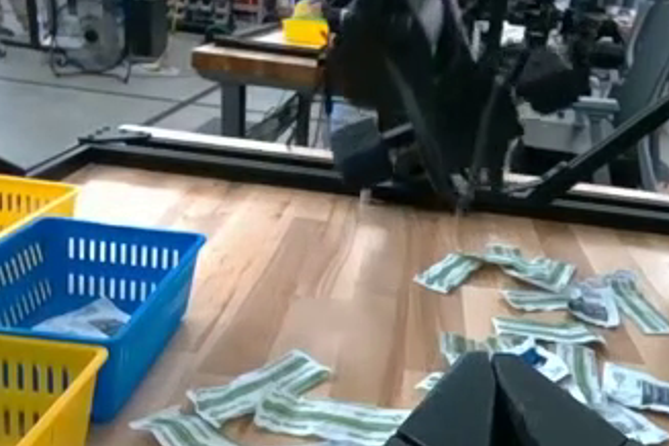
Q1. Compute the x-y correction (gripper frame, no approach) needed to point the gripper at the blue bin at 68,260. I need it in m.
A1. Shift 0.259 m to the left and 0.086 m down.

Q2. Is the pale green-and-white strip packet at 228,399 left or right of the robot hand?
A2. Should be left.

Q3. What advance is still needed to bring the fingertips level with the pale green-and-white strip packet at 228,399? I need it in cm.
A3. 23.7 cm from the fingertips.

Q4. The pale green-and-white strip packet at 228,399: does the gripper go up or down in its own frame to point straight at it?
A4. The gripper should go down.

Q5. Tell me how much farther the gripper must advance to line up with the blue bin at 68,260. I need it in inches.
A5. Looks like 13.0 in.

